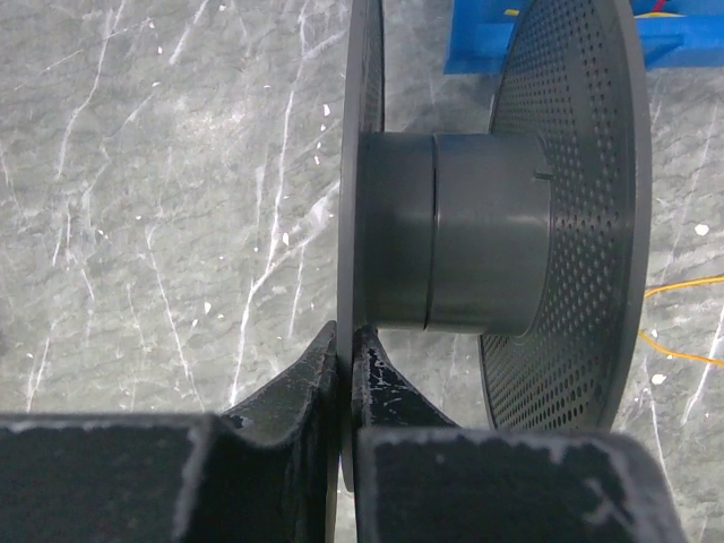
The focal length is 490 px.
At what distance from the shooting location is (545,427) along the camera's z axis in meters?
0.154

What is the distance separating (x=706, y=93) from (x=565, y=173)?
0.208 m

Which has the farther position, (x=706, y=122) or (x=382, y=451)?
(x=706, y=122)

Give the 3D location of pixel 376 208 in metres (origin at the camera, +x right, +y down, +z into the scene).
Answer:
(0.005, -0.020, 0.160)

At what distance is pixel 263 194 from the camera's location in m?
0.307

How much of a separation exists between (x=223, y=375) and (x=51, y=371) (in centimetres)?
11.7

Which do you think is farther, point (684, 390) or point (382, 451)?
point (684, 390)

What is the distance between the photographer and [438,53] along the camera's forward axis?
0.294 metres

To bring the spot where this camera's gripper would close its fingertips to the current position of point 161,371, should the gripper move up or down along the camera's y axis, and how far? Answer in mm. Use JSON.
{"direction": "down", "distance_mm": 47}

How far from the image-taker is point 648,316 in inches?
11.60

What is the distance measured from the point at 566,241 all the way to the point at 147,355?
273 mm

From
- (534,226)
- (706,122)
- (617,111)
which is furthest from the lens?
(706,122)

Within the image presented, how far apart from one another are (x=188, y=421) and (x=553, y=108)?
15.9cm

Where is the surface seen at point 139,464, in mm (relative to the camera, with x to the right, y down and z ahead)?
(-15, 13, 33)

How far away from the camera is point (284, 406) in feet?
0.272

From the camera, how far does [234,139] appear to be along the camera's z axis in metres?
0.306

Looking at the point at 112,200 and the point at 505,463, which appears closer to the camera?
the point at 505,463

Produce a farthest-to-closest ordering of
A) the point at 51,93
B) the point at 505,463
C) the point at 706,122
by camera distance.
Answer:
1. the point at 51,93
2. the point at 706,122
3. the point at 505,463

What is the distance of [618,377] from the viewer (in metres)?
0.118

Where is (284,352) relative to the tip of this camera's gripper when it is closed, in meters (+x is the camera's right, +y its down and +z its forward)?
(-0.046, 0.033, 0.164)

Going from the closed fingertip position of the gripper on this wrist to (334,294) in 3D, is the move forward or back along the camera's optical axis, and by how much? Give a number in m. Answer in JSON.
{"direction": "forward", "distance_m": 0.159}

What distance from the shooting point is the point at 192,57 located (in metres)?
0.304

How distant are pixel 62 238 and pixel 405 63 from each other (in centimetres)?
24.5

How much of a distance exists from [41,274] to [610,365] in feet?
1.111

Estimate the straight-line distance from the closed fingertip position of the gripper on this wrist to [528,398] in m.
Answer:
0.069

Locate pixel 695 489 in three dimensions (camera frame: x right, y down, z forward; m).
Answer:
(0.211, 0.138, 0.300)

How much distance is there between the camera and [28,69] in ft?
1.024
